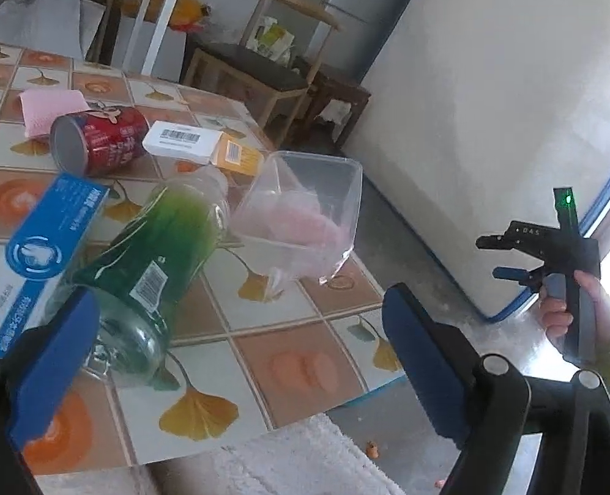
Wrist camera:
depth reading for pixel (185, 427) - 21 cm
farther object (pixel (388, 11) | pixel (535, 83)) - Pixel (388, 11)
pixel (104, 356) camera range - 18 cm
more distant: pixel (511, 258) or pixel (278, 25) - Pixel (278, 25)
